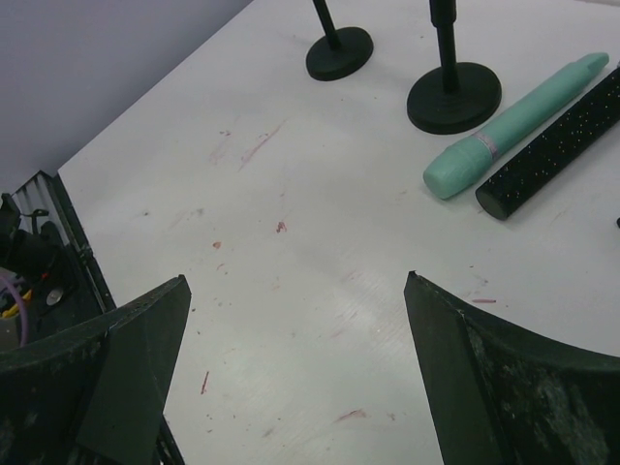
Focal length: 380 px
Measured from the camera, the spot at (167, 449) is 38.2 centimetres away.
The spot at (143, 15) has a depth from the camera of 76.5 centimetres.
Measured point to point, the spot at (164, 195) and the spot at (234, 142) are 13.8 centimetres apart.
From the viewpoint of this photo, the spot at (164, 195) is 59.4 centimetres away.
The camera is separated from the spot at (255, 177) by 53.6 centimetres.
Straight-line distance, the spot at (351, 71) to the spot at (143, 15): 49.0 centimetres.
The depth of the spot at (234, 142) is 59.4 centimetres.
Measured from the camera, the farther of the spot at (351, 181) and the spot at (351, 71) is the spot at (351, 71).
